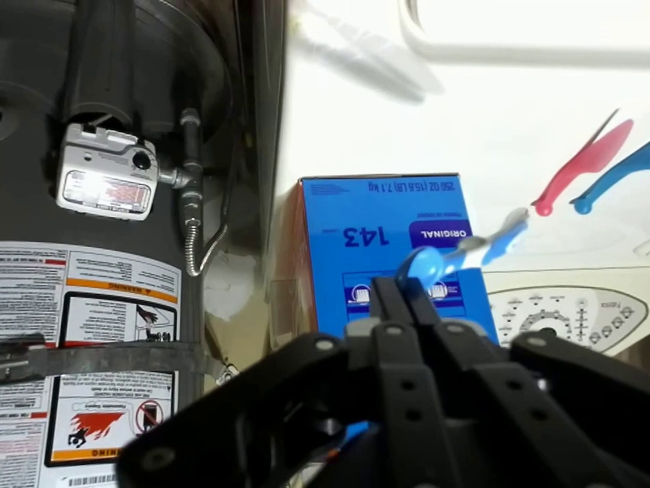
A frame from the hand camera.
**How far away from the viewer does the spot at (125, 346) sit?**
About 645 millimeters.

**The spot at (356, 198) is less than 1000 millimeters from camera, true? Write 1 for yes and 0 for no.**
1

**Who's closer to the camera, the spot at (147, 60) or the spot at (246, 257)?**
Pretty sure it's the spot at (147, 60).

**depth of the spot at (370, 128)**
About 412 millimeters from the camera.

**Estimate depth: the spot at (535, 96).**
392 millimeters, roughly.

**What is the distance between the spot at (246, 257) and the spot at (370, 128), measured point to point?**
Best guess: 848 millimeters.

